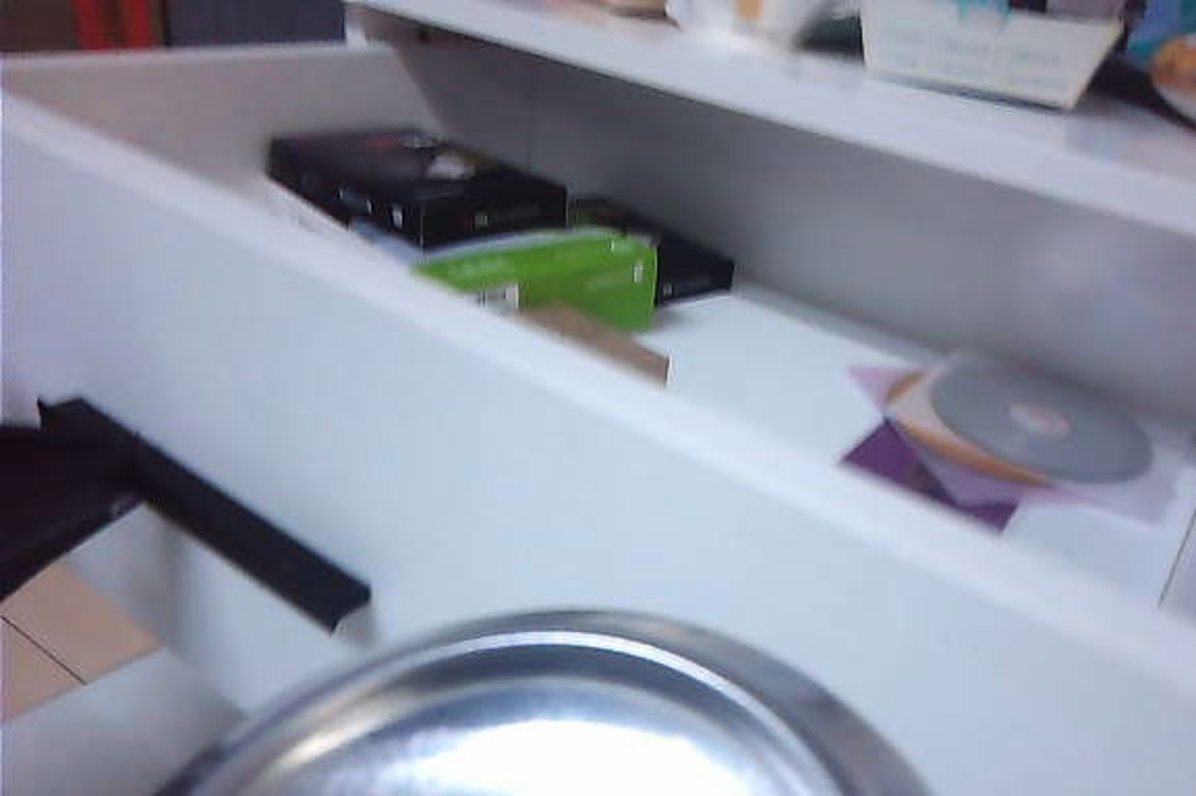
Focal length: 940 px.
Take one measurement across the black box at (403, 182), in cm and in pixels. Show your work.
Actual size ~ 16.1 cm
Endpoints: (273, 142), (544, 227)
Size in the image = sqrt((544 - 273)**2 + (227 - 142)**2) = 284 px
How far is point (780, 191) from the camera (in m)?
0.580
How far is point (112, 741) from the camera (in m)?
0.465
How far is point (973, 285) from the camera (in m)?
0.537
